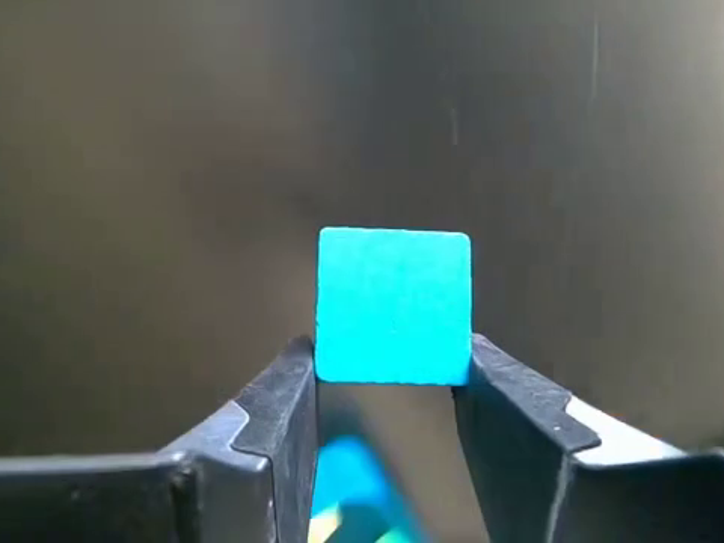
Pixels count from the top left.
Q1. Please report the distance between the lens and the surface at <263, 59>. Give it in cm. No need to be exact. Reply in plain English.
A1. Relative to the camera, the surface at <263, 59> sits at a depth of 26 cm.

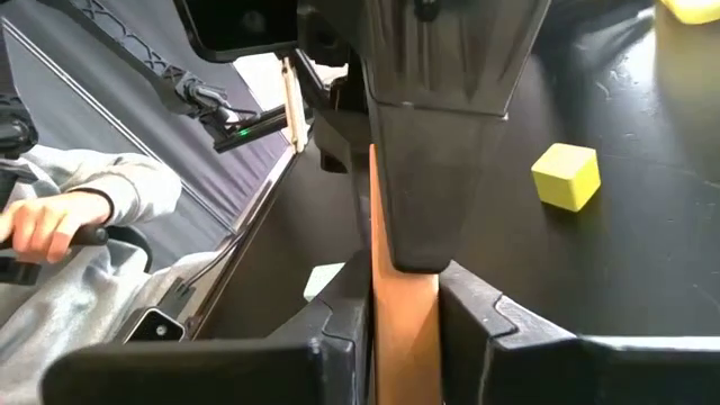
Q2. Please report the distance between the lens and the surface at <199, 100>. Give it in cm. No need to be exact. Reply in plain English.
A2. Relative to the camera, the surface at <199, 100> sits at a depth of 66 cm.

